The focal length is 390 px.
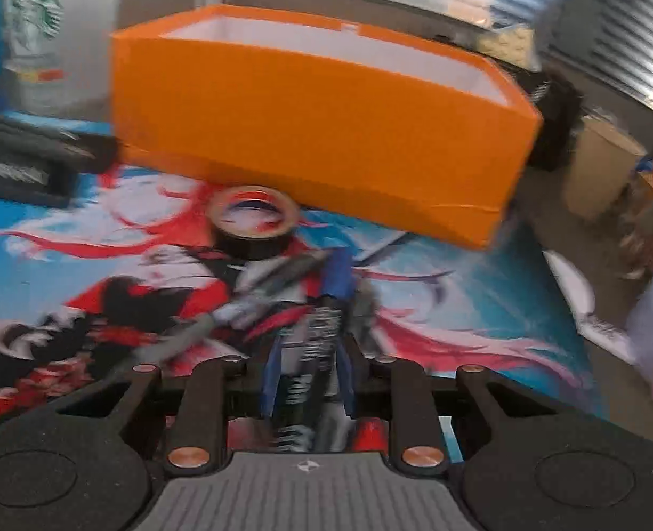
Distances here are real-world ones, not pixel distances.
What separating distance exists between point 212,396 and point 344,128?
19.2 cm

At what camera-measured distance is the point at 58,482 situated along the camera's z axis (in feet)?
0.140

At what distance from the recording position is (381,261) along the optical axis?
248 millimetres

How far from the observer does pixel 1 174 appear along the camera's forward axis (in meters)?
0.085

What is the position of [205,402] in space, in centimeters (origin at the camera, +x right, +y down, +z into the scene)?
(-2.4, 2.8, 7.4)

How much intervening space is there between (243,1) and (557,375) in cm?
56.0

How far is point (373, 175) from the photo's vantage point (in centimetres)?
24.8

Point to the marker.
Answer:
(320,336)

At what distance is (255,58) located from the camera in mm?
210

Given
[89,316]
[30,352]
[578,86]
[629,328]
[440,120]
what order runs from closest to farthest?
[30,352]
[89,316]
[440,120]
[629,328]
[578,86]

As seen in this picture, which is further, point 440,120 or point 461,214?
point 461,214

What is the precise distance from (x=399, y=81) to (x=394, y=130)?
0.102ft

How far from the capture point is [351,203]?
26.6 centimetres

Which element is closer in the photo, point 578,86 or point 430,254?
point 430,254

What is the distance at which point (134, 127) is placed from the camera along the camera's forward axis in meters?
0.257

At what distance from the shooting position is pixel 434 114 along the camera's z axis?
214 millimetres

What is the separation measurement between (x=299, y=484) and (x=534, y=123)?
23.3 cm

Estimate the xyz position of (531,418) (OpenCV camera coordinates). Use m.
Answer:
(0.039, 0.029, 0.064)
